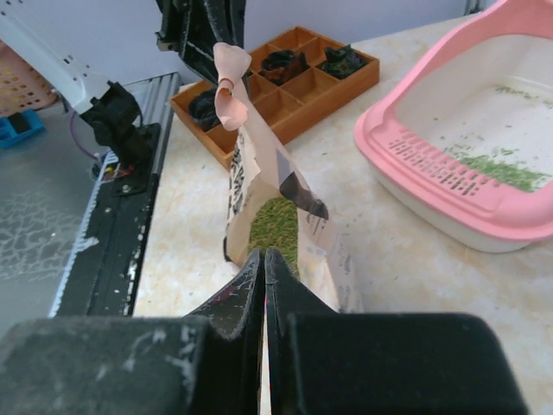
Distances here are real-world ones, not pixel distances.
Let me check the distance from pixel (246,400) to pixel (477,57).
Looks like 64.4 cm.
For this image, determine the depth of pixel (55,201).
The depth is 65.5 cm.
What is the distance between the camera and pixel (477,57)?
I'd say 54.0 cm.
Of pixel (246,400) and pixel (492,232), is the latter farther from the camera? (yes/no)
Yes.
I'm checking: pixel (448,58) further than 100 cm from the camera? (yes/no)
No.
